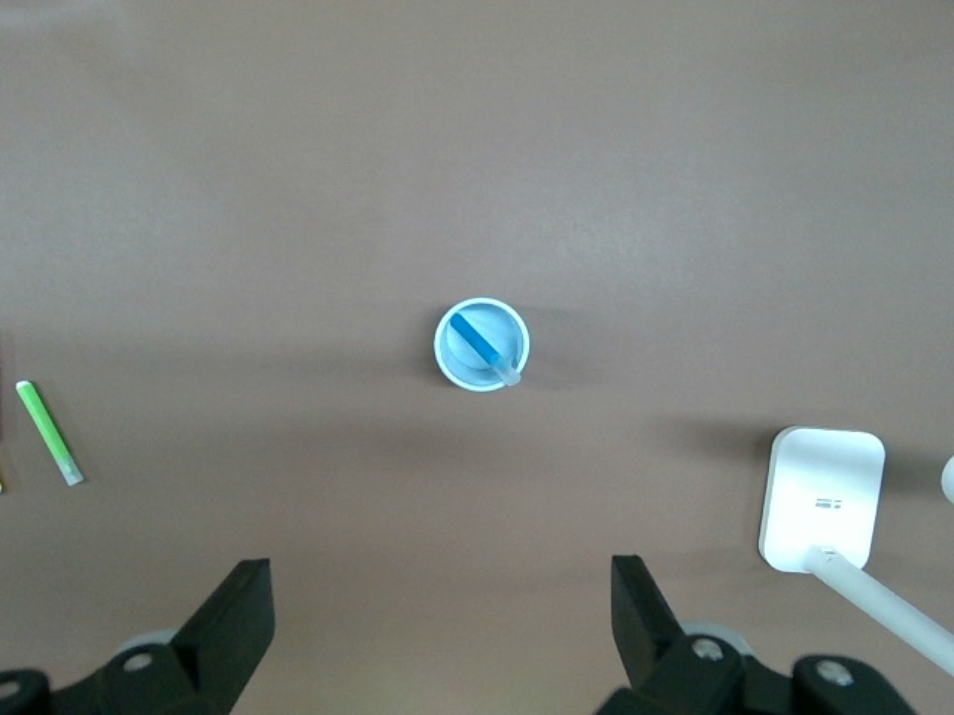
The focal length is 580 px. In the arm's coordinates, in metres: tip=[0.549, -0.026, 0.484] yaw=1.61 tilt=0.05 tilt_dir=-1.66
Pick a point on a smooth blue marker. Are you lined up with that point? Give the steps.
Smooth blue marker: at (501, 365)
Where the gripper would land: (487, 372)
Offset right in the image ≈ 0.014 m
Offset up in the image ≈ 0.008 m
Image right, in the arm's axes = (cos(yaw), sin(yaw)) = (cos(1.61), sin(1.61)) = (-0.039, 0.999)
Image up, in the arm's axes = (-sin(yaw), cos(yaw)) = (-0.999, -0.039)
Move = offset right × image right + offset up × image up = 0.014 × (-0.039, 0.999) + 0.008 × (-0.999, -0.039) = (-0.009, 0.014) m
New position = tip + move = (0.549, -0.026) + (-0.009, 0.014) = (0.540, -0.012) m
Length of the move = √((-0.009)² + 0.014²) = 0.017 m
Lined up (within 0.02 m)? 0.017 < 0.02, so yes
